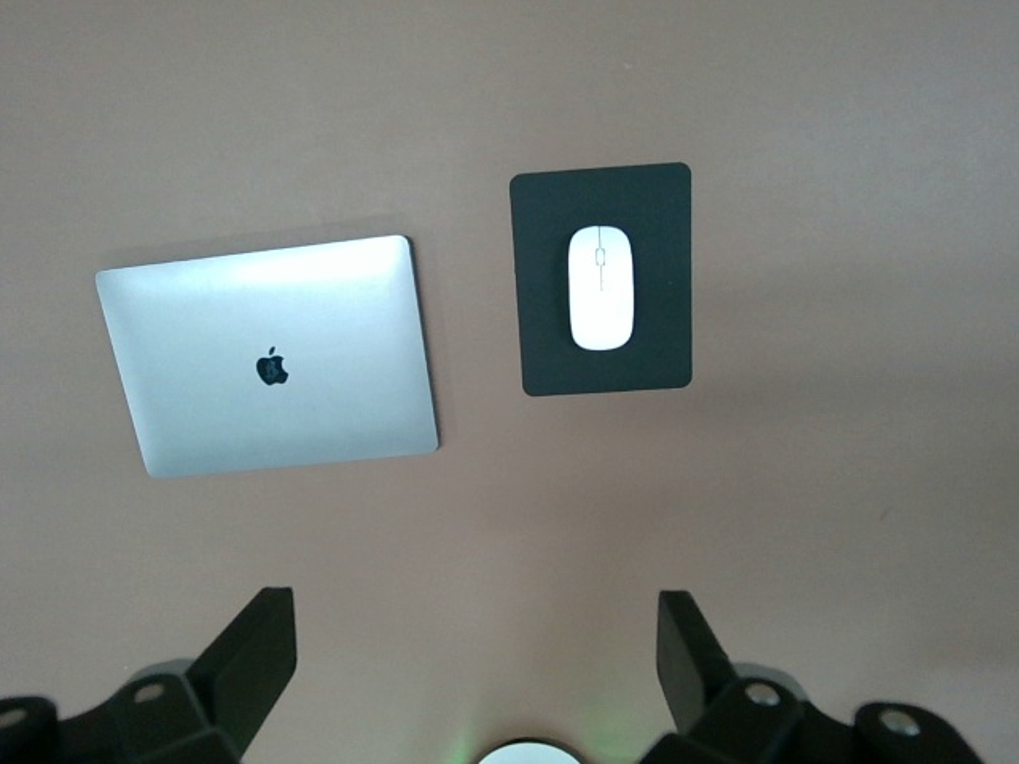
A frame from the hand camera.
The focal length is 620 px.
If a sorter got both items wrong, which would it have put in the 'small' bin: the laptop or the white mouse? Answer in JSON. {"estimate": "the laptop"}
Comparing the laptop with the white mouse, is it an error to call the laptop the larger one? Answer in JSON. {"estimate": "no"}
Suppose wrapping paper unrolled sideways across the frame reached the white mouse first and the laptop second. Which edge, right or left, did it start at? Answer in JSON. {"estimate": "right"}
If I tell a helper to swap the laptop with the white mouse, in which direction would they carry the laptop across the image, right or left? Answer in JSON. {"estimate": "right"}
